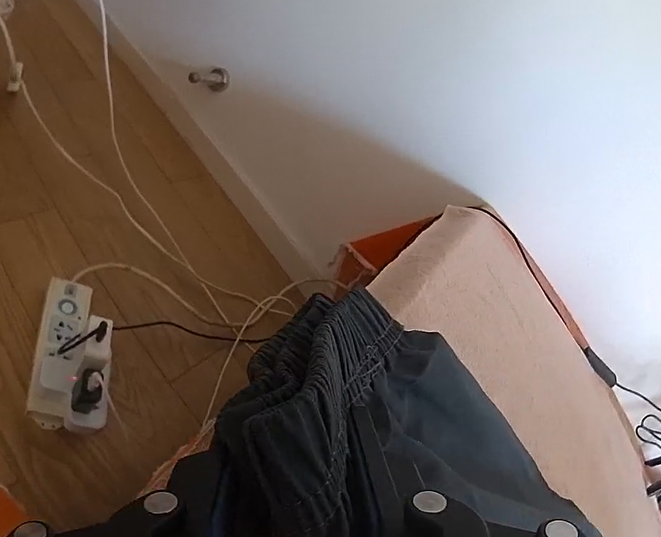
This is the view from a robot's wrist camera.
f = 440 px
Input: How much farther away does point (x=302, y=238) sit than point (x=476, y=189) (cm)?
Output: 16 cm
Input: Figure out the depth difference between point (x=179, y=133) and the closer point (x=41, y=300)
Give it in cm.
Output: 36 cm
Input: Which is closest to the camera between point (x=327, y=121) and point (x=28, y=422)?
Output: Point (x=28, y=422)
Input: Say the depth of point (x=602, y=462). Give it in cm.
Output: 34 cm
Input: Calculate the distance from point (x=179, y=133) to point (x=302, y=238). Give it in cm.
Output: 32 cm
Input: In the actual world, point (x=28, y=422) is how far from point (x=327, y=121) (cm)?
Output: 59 cm
